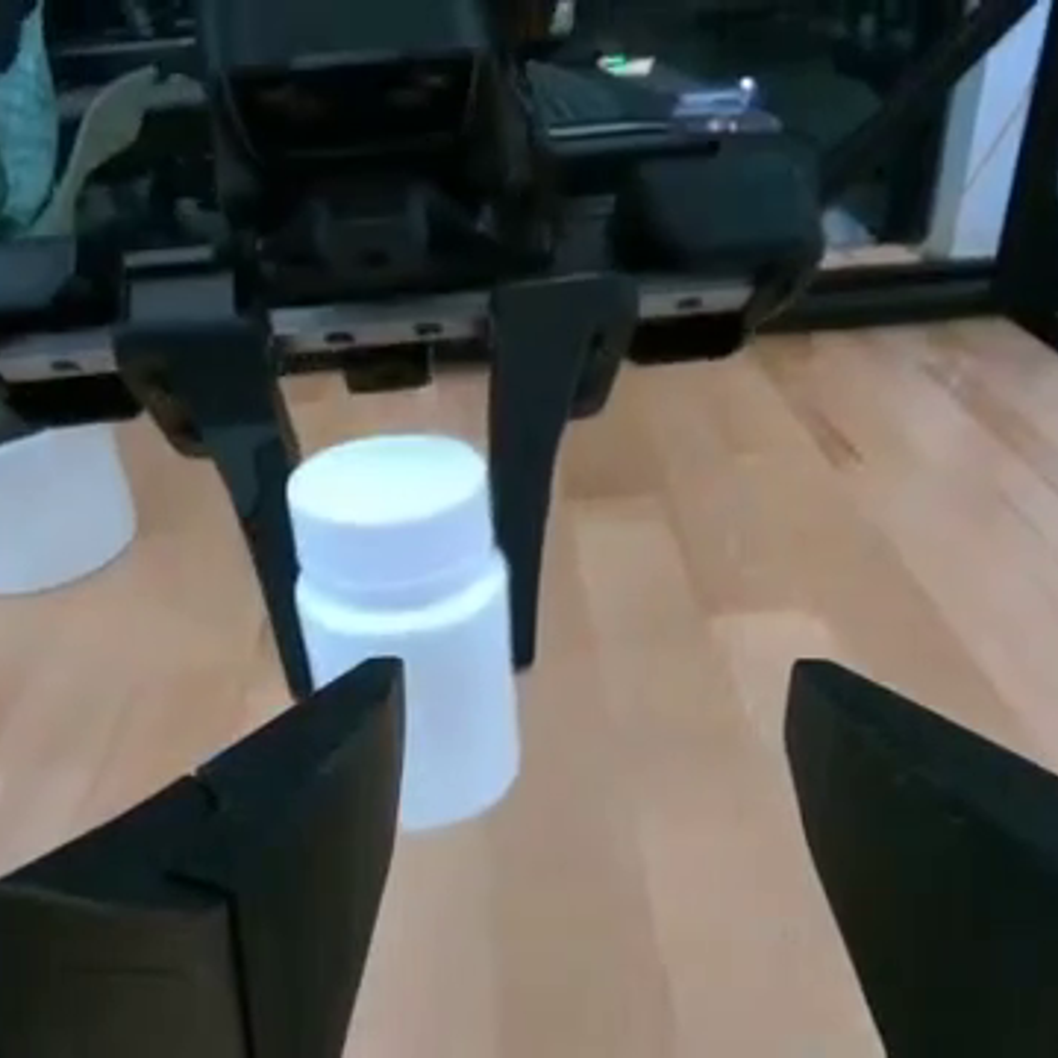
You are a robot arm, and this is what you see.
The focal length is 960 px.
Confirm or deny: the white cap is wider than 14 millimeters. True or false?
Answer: True.
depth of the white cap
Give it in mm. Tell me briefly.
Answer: 159 millimeters or so.
